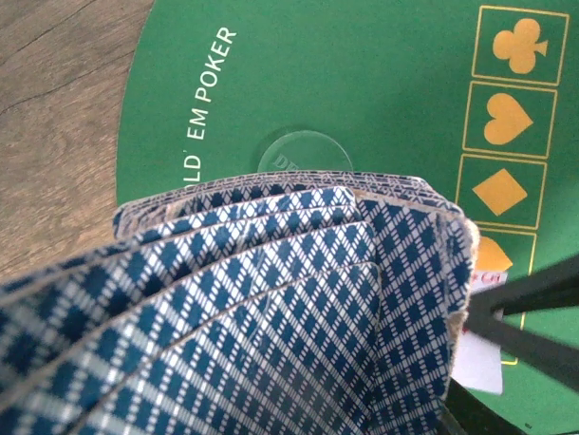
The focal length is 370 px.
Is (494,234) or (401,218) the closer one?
(401,218)

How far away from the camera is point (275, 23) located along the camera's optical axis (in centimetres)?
23.0

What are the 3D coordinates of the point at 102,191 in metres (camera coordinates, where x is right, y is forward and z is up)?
(-0.120, 0.241, 0.017)

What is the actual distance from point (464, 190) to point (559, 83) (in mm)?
89

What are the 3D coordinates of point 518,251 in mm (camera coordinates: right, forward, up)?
(149, 237, -22)

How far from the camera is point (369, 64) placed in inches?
9.09

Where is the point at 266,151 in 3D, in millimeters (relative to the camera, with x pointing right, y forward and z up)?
(-14, 227, 40)

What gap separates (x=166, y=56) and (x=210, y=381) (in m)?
0.229

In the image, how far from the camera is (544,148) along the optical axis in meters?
0.232

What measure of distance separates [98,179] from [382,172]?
7.15 inches

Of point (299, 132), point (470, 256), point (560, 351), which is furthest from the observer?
point (299, 132)

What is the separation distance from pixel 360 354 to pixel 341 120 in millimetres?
188

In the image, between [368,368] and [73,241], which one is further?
[73,241]

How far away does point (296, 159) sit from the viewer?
22.8 centimetres

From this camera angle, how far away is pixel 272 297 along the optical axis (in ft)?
0.186

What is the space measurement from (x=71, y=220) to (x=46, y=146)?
0.050 metres

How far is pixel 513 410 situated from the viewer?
0.244 meters

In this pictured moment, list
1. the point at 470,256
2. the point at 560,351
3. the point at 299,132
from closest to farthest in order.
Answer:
the point at 470,256
the point at 560,351
the point at 299,132

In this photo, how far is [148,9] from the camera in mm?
233

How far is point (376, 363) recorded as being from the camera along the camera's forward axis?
0.227 ft

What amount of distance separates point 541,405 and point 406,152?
193 mm

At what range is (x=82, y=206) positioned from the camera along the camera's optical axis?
24.2 centimetres

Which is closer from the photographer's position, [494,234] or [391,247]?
[391,247]
